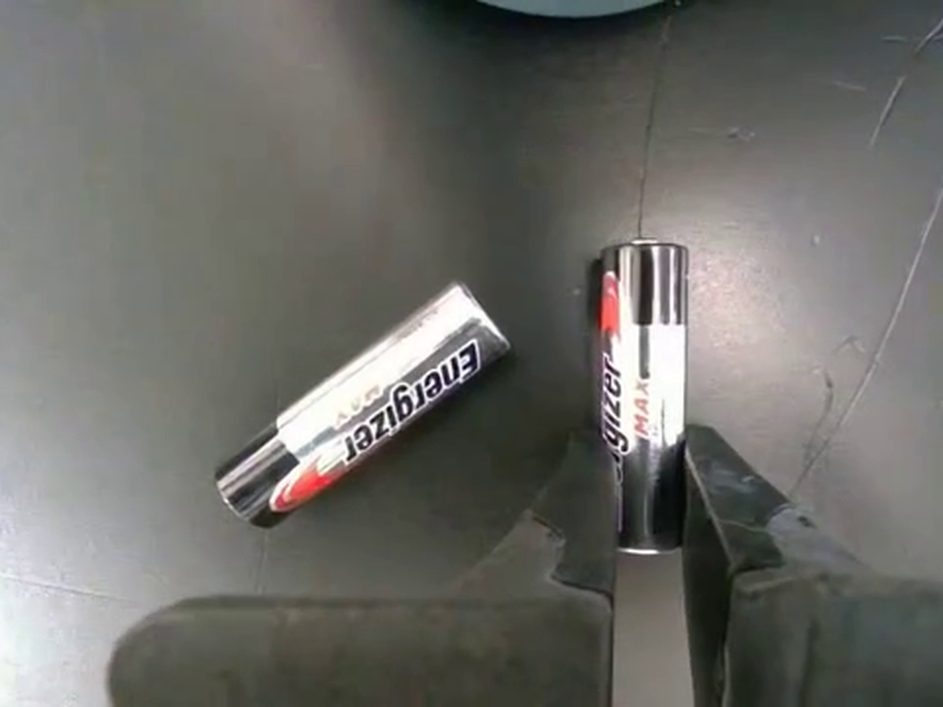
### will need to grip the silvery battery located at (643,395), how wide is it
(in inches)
0.5 in

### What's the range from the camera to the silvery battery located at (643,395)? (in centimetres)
9.8 cm

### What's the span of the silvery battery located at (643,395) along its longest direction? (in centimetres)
4.7 cm

